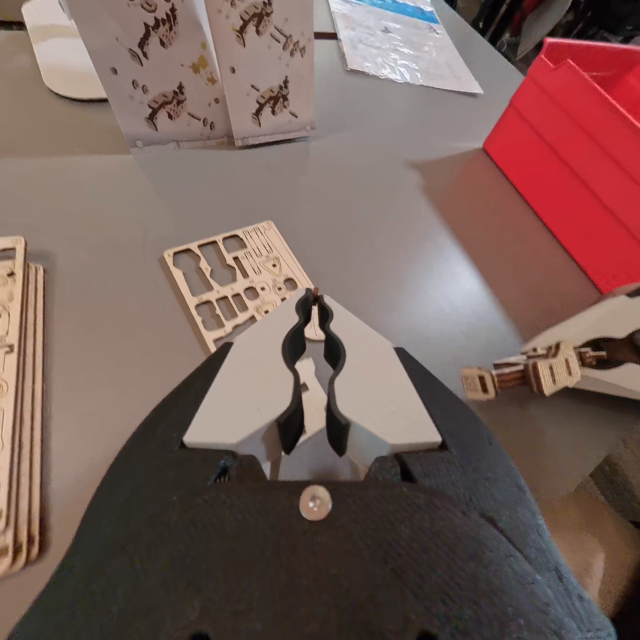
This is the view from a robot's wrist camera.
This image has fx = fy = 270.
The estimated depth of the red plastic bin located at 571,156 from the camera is 10.8 inches.
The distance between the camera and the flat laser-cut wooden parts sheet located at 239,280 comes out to 8.1 inches.
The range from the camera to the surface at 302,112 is 10.6 inches.
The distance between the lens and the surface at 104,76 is 7.7 inches.
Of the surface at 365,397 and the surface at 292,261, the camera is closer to the surface at 365,397.
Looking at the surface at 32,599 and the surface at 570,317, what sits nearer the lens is the surface at 32,599.
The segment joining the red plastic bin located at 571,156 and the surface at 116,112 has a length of 16.6 inches.
